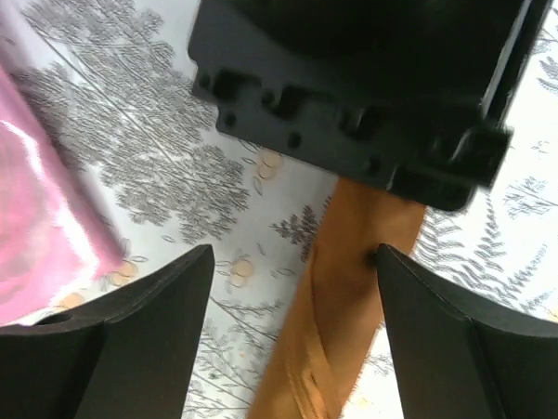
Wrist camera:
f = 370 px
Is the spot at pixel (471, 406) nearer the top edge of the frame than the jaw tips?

no

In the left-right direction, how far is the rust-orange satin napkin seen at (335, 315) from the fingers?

right by 1.9 centimeters

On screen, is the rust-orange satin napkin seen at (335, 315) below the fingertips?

yes

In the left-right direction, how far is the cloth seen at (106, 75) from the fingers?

left by 8.6 centimeters

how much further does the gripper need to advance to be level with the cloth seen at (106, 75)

6.9 centimeters

